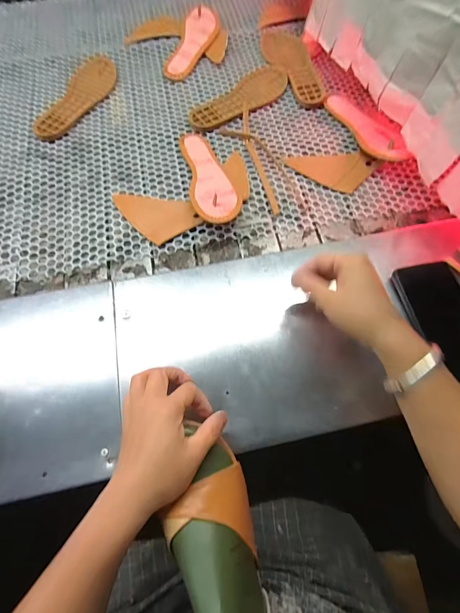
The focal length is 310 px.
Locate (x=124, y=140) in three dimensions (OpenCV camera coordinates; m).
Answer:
(-0.194, -0.307, 0.572)

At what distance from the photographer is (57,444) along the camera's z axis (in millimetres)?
340

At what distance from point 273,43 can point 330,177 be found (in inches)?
15.36

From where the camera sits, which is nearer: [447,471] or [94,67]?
[447,471]

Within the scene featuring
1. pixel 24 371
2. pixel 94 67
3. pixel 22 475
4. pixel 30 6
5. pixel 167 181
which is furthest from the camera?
pixel 30 6

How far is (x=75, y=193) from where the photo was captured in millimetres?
521

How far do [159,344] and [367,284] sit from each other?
0.247 meters

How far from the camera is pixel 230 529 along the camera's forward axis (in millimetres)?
282

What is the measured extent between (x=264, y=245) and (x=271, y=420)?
0.260 meters

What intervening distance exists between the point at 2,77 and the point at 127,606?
0.940 meters

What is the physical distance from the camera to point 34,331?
390 mm

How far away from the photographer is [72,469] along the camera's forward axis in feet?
1.087

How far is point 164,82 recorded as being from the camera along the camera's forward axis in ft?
2.089

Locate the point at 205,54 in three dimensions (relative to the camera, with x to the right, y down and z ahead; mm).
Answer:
(-53, -542, 666)

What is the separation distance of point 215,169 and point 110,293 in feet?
0.890

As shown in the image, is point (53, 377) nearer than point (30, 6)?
Yes

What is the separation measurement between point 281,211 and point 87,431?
1.357ft

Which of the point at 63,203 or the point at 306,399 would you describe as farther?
the point at 63,203

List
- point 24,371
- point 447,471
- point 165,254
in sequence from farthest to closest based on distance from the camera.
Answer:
point 165,254 > point 24,371 > point 447,471

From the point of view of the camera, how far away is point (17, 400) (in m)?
0.355

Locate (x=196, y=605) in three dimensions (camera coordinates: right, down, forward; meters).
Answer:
(-0.026, 0.232, 0.239)

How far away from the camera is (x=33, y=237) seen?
485 millimetres

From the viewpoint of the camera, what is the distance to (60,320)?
1.306 ft
